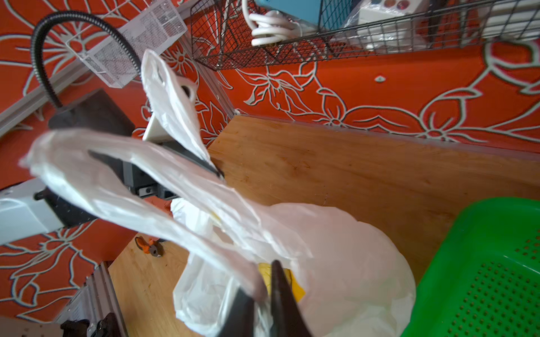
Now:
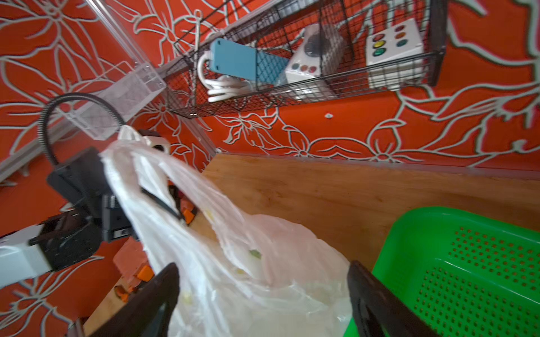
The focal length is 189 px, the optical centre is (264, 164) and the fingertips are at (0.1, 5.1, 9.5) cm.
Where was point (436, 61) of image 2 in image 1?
out of view
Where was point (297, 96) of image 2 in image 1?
[368, 45]
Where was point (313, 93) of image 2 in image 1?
[393, 41]
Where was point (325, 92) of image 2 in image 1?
[414, 39]
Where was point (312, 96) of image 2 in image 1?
[392, 44]
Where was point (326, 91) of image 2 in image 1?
[415, 37]
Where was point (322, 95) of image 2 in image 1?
[407, 44]
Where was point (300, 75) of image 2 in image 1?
[384, 12]
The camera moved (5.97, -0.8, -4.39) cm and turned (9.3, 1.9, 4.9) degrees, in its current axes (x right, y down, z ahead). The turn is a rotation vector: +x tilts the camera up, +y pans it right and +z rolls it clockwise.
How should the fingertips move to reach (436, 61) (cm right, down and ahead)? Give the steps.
Same point in image 1: out of view, so can't triangulate
Depth ~ 18.6 cm
Right of the camera ~ 17.0 cm
Down from the camera ~ -9.4 cm
Offset = (right, down, depth) - fingertips = (17.0, -9.4, 18.6) - (0.1, 5.1, 9.5) = (16.9, -14.5, 9.1) cm
Between the fingers? no
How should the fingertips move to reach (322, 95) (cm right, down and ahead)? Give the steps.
Same point in image 1: (407, 44)
Lens distortion: small
Without the rotation = (407, 44) rotated by (-9.3, -1.9, -4.9) degrees = (378, 75)
Shift in x = 378 - 322 = 56 px
Pixels from centre = 378 - 264 = 114 px
Depth = (focal length * move right - pixels from centre * move ahead) / shift = (189 * 5.97 - 114 * (-4.39)) / 56 = (1128.33 - (-500.46)) / 56 = 1628.79 / 56 = 29.1 cm
Right of the camera ~ 8.9 cm
Down from the camera ~ -9.9 cm
Offset = (right, down, depth) - fingertips = (8.9, -9.9, 29.1) - (0.1, 5.1, 9.5) = (8.8, -15.0, 19.6) cm
Between the fingers? no
